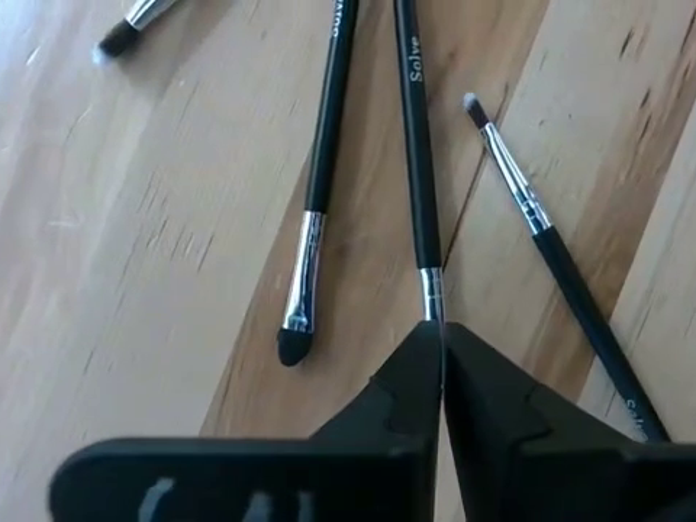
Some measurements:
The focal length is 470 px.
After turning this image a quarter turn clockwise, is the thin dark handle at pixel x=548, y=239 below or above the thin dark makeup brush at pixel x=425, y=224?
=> Below
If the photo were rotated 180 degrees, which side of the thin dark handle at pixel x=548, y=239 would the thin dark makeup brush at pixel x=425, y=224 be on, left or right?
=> Right
